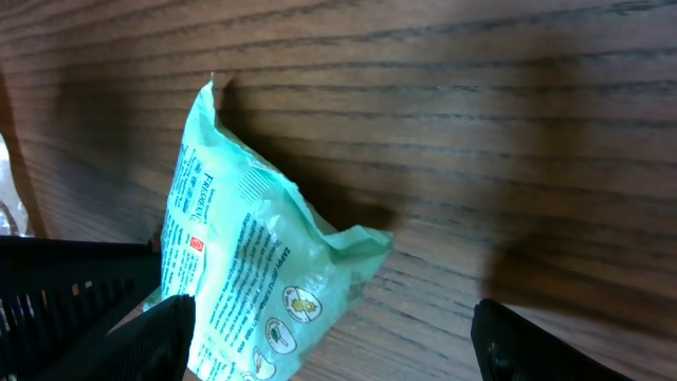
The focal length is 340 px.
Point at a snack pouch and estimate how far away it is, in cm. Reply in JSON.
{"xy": [273, 271], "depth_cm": 11.2}
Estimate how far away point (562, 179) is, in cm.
8.6
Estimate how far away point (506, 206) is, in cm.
9.3
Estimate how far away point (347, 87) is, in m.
0.103
